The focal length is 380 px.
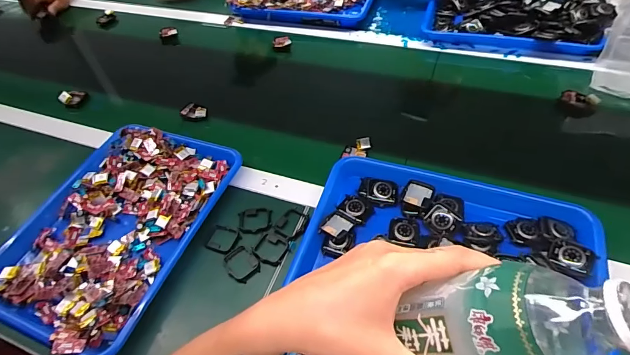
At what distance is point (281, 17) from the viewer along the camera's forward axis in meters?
0.89

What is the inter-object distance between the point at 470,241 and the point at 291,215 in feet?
0.76

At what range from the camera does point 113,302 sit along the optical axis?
0.46m

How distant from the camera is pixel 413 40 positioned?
2.623ft

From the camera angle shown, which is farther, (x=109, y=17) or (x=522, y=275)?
(x=109, y=17)

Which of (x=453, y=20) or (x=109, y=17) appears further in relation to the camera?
(x=109, y=17)

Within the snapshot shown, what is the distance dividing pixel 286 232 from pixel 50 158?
604 mm

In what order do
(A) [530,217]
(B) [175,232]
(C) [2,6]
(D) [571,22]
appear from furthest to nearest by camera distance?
1. (C) [2,6]
2. (D) [571,22]
3. (B) [175,232]
4. (A) [530,217]

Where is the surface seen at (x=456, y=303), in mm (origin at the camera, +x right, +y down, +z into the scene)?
(75, 66, 204)

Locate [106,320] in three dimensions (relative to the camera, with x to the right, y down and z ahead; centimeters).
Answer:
(-24.6, 16.8, 44.7)

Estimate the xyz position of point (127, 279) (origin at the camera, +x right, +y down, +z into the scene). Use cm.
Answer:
(-24.4, 13.2, 49.4)

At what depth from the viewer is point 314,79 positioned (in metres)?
0.87

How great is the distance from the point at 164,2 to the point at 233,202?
0.89m

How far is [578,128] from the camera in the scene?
0.83 meters

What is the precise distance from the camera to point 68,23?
1.31 m

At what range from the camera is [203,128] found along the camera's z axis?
0.74 m

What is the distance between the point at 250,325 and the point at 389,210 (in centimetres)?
29.9

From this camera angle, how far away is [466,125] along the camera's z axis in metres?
1.24

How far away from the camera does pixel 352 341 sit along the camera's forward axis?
8.39 inches

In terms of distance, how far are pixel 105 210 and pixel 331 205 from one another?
348 millimetres

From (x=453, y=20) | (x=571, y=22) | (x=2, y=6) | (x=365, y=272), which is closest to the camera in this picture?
(x=365, y=272)

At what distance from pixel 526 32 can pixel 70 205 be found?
865 mm

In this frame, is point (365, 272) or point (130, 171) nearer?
point (365, 272)
